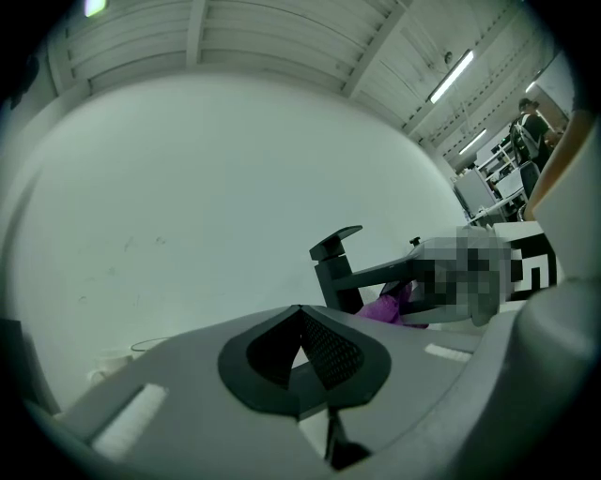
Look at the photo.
The segment joining the point at [370, 163] and the faucet at [334, 262] has a length of 58.4 centimeters.
Measured point to point, the cloth at [383, 305] and the point at [180, 189] are 38.2 centimeters apart.
The point at [331, 124] and the point at [306, 180] sit about 52.9 centimeters from each other.
Between the faucet at [334, 262] and the cloth at [383, 305], the nearer to the camera turns out to be the cloth.
The straight-line distance between the point at [334, 119] and the point at [380, 152] is 33.4 centimeters.
